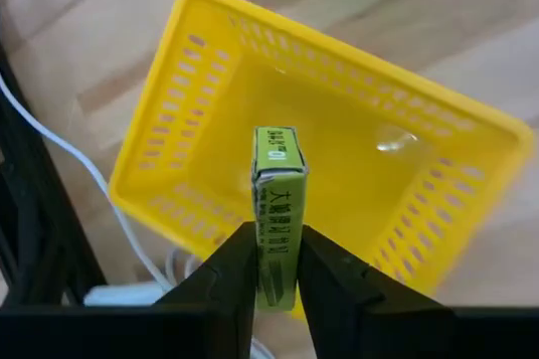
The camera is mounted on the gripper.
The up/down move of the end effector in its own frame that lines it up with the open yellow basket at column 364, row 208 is 23 mm down.
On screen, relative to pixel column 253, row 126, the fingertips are lower.
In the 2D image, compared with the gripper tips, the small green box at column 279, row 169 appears higher.
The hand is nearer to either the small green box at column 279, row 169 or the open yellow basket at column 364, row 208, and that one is the small green box.
